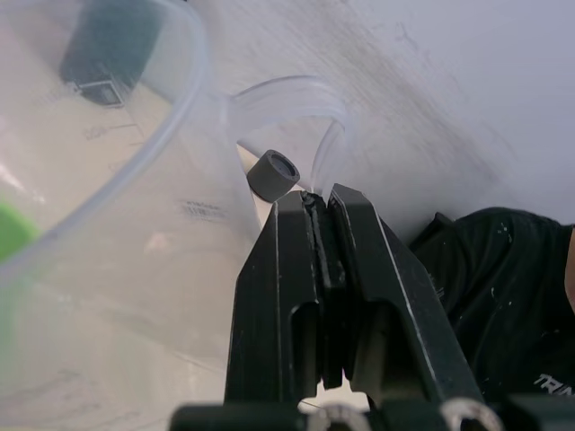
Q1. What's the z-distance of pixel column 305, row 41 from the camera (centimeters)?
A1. 50.2

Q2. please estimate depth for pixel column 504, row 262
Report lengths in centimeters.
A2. 56.1

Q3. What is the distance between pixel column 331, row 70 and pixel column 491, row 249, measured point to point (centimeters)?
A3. 38.5

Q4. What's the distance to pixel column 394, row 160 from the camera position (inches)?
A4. 25.7

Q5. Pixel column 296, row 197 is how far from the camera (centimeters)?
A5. 8.0

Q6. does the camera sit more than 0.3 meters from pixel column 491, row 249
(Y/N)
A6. Y

